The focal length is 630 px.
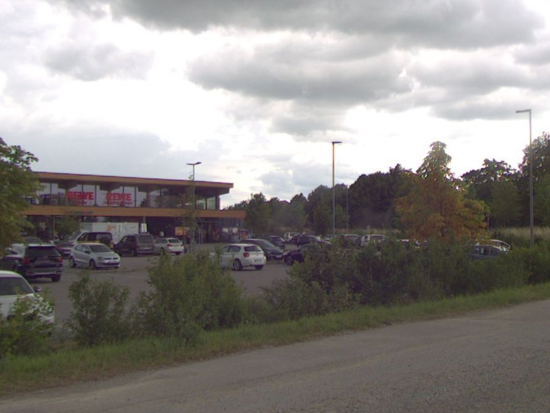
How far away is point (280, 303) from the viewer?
14779mm

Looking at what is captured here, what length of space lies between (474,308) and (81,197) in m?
61.1

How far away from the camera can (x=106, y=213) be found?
69224mm

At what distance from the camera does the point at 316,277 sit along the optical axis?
17.1m

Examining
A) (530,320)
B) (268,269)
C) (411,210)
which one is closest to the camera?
(530,320)

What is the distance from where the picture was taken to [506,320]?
10.2 m

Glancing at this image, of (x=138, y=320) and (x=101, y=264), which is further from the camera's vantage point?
(x=101, y=264)

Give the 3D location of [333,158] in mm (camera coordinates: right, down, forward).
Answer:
(4284, -3326, 45669)

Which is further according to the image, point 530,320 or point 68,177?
point 68,177

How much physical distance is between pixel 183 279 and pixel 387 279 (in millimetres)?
5659

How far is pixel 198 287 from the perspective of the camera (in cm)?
1187

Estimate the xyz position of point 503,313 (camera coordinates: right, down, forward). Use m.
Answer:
(3.99, 1.80, 10.91)

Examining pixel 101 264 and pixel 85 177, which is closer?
pixel 101 264

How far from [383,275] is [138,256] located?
35060mm

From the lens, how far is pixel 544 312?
1091 centimetres

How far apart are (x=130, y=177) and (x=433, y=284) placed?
2551 inches

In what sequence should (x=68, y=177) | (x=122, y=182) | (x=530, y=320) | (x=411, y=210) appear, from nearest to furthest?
1. (x=530, y=320)
2. (x=411, y=210)
3. (x=68, y=177)
4. (x=122, y=182)

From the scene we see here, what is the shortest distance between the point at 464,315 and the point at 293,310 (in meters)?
4.15

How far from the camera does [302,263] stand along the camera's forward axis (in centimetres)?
1713

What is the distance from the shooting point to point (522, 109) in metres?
33.1

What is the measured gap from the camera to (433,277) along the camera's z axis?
58.7 feet

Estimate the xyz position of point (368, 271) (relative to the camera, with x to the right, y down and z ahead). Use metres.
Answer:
(2.33, 1.56, 15.68)

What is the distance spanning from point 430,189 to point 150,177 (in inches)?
2470
